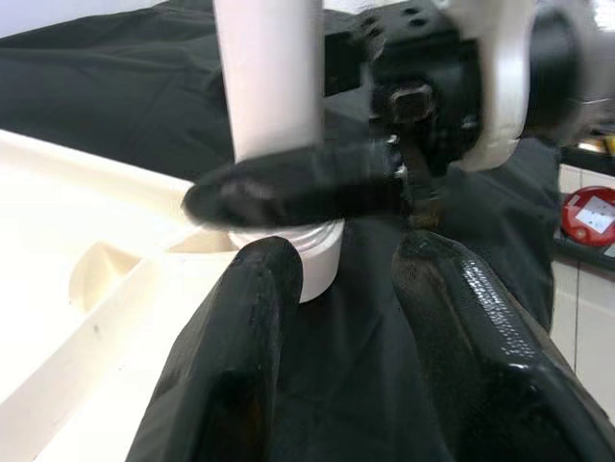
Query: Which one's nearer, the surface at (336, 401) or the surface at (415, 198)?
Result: surface at (415, 198)
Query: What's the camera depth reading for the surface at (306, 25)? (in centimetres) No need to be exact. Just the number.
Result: 13
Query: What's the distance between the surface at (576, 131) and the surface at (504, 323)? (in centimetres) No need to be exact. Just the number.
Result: 11
